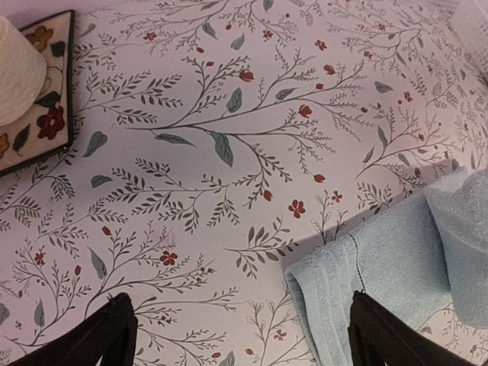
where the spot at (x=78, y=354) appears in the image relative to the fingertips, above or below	below
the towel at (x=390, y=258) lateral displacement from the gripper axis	right by 6.4 in
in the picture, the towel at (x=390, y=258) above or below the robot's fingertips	above
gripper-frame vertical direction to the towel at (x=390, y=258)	down
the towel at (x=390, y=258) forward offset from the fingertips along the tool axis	4.8 in
